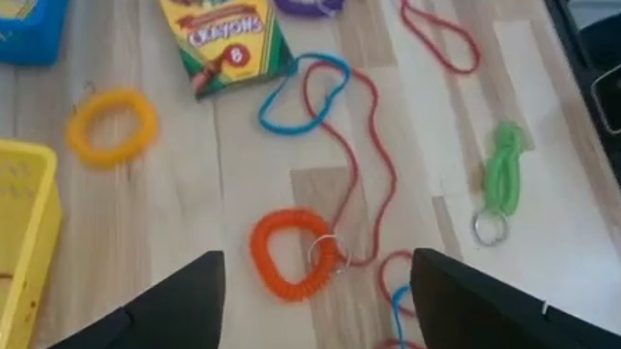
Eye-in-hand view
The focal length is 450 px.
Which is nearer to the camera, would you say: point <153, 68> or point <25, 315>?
point <25, 315>
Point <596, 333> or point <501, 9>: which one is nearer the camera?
point <596, 333>
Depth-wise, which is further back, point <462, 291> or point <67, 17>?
point <67, 17>
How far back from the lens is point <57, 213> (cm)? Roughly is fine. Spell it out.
twenty-three centimetres
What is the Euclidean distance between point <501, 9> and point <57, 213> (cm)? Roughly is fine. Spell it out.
thirty-six centimetres
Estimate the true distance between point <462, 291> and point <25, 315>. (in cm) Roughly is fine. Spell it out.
twenty-one centimetres
